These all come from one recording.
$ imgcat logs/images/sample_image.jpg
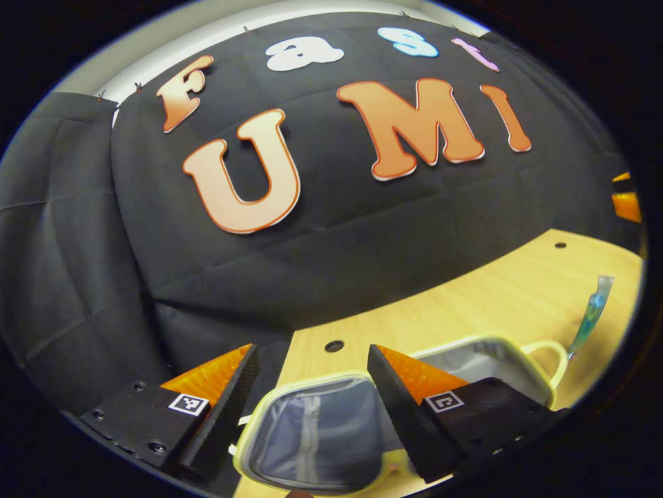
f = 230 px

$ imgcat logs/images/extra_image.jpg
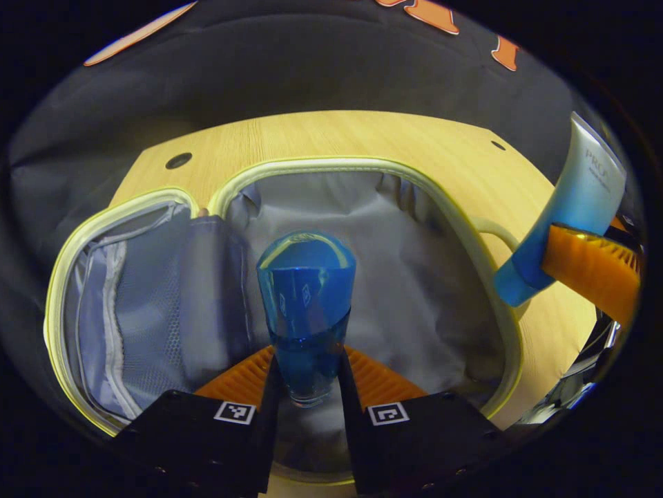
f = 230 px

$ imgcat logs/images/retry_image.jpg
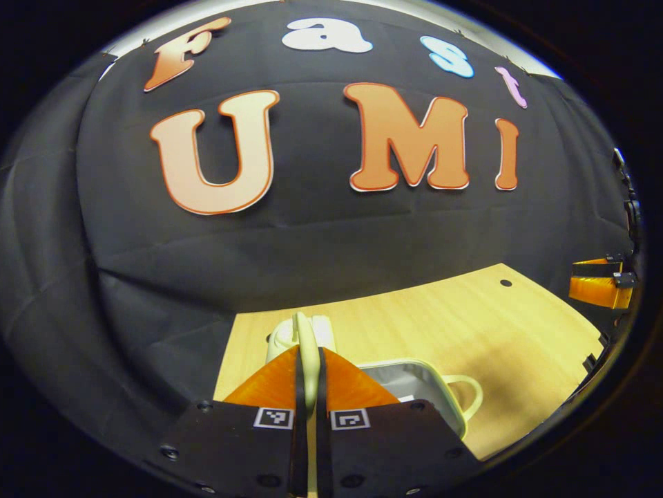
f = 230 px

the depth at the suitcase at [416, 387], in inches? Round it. About 14 inches
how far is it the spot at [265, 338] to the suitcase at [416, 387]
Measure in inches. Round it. About 17 inches
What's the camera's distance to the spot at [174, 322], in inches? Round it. About 22 inches
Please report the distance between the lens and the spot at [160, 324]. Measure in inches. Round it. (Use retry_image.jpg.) About 21 inches
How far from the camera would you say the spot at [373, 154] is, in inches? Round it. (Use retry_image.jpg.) About 19 inches
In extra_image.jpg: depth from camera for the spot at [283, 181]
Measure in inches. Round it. About 9 inches
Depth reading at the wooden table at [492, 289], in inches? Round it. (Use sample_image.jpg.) About 19 inches
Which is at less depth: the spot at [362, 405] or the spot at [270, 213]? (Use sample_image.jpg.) The spot at [362, 405]
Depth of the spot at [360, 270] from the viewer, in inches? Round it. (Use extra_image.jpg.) About 9 inches
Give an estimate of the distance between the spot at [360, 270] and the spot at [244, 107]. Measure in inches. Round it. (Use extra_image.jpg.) About 18 inches
